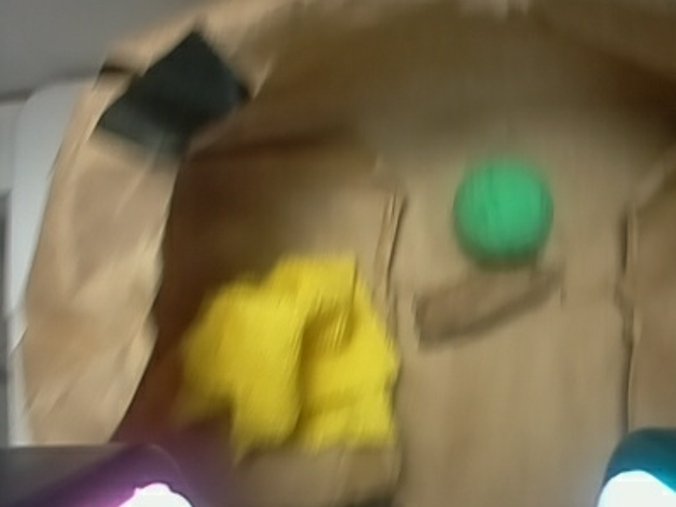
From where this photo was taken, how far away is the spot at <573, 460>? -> Its depth is about 0.229 metres.
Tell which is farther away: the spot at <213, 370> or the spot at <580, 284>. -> Looks like the spot at <580, 284>.
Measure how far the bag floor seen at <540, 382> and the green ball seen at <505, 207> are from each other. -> Approximately 0.079 metres.
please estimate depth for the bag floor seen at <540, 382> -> Somewhere near 0.235 metres.
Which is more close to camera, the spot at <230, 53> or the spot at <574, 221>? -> The spot at <230, 53> is the nearer one.
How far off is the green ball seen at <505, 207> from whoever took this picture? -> 0.216 metres from the camera.
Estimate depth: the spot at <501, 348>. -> Roughly 0.238 metres from the viewpoint.
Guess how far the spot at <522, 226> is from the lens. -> About 0.216 metres from the camera.
